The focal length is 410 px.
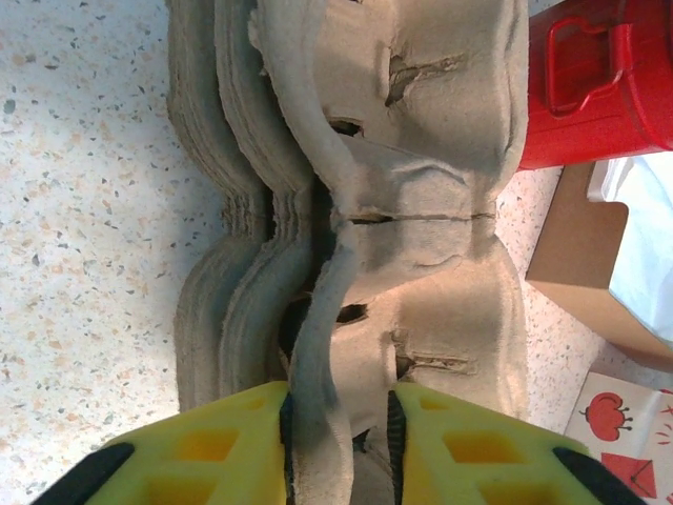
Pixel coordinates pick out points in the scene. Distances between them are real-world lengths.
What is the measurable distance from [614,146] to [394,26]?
133 mm

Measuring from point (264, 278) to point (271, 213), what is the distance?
2.4cm

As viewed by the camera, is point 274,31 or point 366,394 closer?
point 274,31

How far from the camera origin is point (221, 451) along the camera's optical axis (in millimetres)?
72

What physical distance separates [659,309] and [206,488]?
0.368 m

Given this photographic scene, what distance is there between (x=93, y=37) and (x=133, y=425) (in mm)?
160

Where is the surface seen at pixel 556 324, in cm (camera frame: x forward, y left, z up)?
(32.0, -17.4, -5.7)

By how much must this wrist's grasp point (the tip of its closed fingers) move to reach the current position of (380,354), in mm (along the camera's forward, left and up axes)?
(68, -16, -6)

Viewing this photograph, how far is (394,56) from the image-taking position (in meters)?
0.157

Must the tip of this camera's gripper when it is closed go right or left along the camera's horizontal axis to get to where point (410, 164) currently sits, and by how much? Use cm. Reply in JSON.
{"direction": "right", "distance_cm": 1.9}

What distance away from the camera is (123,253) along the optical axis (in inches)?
6.67

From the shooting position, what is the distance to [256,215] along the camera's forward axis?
0.118 metres

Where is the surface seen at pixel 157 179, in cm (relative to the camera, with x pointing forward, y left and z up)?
(17.4, 7.7, 3.1)

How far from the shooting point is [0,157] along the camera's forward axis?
0.487 feet

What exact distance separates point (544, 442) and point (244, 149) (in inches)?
3.58

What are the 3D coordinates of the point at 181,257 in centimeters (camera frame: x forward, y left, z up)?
(18.1, 6.9, -0.2)

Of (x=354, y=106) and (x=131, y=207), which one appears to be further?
(x=131, y=207)

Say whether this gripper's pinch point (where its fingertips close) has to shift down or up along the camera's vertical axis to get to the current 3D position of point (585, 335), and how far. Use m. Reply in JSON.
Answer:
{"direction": "down", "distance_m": 0.035}

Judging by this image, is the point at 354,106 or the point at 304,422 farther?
the point at 354,106

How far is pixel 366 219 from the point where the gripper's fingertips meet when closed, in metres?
0.045

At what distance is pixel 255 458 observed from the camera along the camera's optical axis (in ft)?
0.196

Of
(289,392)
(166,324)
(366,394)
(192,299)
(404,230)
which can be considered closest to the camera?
(289,392)

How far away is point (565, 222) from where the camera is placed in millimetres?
292

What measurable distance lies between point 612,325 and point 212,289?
0.312m

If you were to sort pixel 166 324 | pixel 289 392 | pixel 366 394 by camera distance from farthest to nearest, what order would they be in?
1. pixel 166 324
2. pixel 366 394
3. pixel 289 392

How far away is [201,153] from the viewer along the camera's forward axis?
12.7 cm

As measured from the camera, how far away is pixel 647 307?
0.985 ft
